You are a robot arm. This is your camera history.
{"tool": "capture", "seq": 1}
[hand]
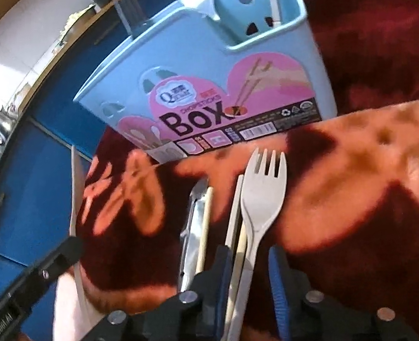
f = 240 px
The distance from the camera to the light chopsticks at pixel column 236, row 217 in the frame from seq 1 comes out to 5.7 inches.
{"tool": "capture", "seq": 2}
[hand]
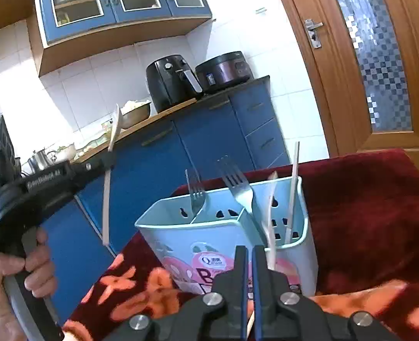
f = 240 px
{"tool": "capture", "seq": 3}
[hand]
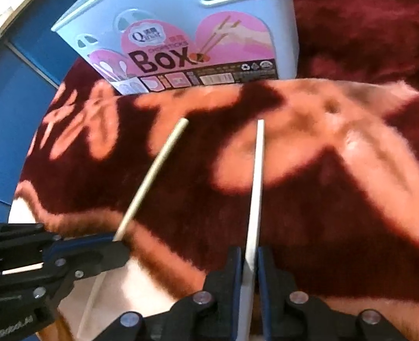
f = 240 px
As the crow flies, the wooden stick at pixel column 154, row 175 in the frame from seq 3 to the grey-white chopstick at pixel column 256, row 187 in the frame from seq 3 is 3.0 inches.
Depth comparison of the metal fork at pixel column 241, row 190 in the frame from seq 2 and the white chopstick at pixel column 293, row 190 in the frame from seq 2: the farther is the metal fork.
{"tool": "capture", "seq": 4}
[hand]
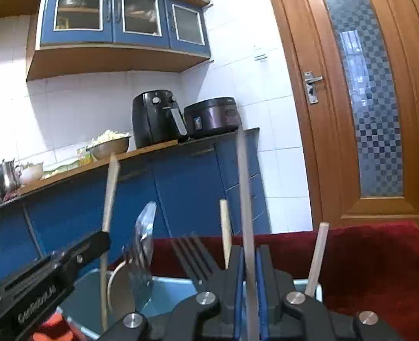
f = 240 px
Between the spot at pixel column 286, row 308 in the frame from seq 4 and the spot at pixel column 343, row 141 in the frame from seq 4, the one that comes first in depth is the spot at pixel column 286, row 308 in the frame from seq 4.
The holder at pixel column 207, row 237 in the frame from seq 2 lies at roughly 8.4 inches from the camera.
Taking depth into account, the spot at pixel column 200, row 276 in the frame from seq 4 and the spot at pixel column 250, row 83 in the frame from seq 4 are 54.2 inches apart.
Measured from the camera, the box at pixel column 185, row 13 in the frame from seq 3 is 4.9 inches away.
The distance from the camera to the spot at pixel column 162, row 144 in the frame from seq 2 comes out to 35.2 inches.
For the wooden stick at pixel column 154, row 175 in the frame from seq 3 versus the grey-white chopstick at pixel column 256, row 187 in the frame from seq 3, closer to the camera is the grey-white chopstick.
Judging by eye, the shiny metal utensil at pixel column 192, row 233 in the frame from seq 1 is 6.3 inches from the camera.
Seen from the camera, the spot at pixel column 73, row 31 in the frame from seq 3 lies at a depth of 5.9 inches.
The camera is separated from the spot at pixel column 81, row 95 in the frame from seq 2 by 44.0 inches.
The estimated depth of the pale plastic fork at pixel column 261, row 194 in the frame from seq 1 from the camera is 5.5 inches.
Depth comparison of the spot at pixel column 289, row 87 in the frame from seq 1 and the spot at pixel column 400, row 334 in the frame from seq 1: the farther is the spot at pixel column 289, row 87 in the frame from seq 1.
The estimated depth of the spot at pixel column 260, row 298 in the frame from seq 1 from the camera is 4.4 inches.
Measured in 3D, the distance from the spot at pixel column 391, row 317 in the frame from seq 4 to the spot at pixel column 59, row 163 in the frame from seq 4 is 49.8 inches.
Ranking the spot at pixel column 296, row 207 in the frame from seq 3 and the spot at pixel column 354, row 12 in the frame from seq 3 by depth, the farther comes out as the spot at pixel column 354, row 12 in the frame from seq 3.
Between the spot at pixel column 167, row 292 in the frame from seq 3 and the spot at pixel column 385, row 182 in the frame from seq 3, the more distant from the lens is the spot at pixel column 167, row 292 in the frame from seq 3.
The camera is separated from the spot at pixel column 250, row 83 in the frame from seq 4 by 53.4 inches.
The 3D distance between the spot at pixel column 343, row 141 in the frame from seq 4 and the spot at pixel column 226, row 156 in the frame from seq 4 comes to 24.4 inches.
